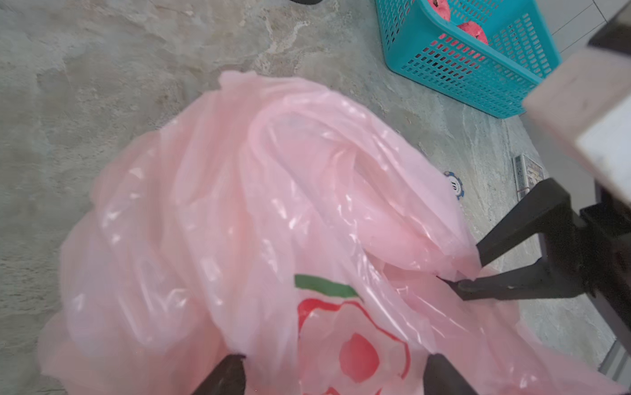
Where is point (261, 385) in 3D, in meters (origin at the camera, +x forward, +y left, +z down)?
(0.102, 0.017, 0.058)

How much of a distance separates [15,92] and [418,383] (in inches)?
11.80

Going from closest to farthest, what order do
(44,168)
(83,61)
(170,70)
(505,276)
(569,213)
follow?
(569,213) → (505,276) → (44,168) → (83,61) → (170,70)

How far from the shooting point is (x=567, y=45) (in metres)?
0.517

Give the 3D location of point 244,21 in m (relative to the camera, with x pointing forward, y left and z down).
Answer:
(0.329, 0.076, -0.178)

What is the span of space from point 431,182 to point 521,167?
16.32 inches

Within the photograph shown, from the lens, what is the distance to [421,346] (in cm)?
13.1

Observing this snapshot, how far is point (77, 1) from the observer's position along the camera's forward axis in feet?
0.847

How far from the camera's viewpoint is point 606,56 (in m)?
0.074

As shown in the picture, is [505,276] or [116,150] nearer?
[505,276]

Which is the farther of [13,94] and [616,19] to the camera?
[13,94]

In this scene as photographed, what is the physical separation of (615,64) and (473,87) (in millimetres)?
414

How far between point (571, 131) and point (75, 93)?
0.296 metres

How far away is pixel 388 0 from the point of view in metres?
0.409

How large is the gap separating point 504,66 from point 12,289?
1.637 feet

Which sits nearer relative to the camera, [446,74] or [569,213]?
[569,213]

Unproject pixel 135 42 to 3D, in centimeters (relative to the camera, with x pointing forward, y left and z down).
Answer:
(26.8, 15.2, -12.5)

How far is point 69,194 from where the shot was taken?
21.2 centimetres

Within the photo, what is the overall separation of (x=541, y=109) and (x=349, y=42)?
14.05 inches

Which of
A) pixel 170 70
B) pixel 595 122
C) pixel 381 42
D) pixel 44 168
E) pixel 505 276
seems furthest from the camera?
pixel 381 42

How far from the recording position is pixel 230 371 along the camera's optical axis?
0.283 feet

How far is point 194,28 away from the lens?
0.298 metres

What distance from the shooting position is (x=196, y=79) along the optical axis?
280 millimetres
